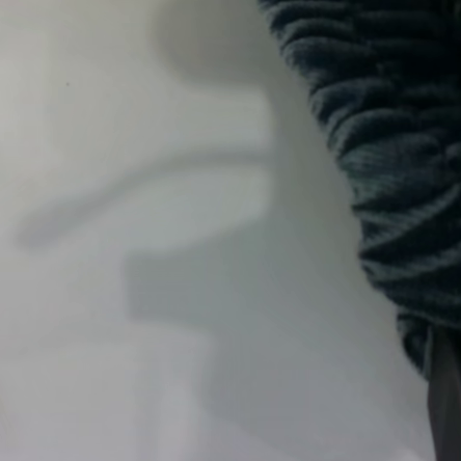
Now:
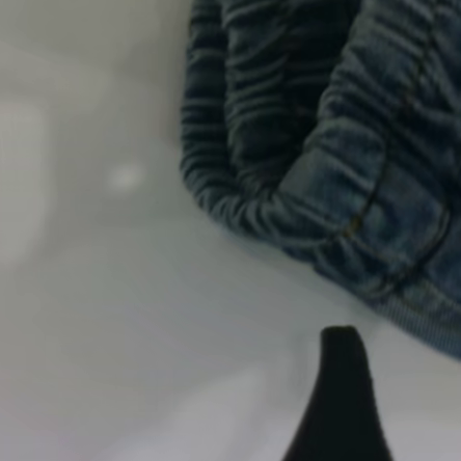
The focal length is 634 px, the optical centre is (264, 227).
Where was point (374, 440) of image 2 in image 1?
on the gripper
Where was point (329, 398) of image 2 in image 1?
on the gripper
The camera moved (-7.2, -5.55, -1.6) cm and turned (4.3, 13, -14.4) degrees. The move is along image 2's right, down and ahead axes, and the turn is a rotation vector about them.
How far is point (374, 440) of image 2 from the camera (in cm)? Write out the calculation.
Same point in image 1: it moves with the camera, so can't triangulate
Depth by eye ≈ 8.7 cm
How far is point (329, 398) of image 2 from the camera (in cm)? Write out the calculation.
Same point in image 1: it moves with the camera, so can't triangulate
Depth by eye ≈ 9.8 cm
